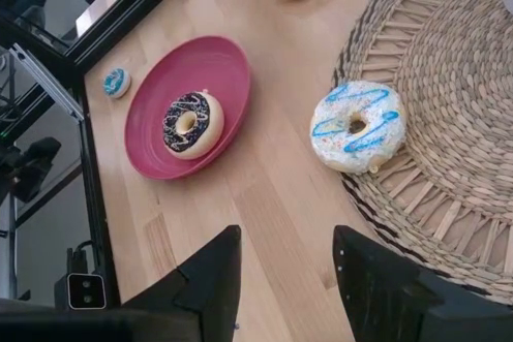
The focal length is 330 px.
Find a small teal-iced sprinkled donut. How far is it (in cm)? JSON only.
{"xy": [117, 79], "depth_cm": 53.5}
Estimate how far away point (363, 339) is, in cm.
8.3
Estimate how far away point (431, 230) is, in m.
0.255
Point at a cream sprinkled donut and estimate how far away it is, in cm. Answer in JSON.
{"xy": [357, 128], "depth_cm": 29.5}
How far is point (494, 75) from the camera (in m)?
0.268
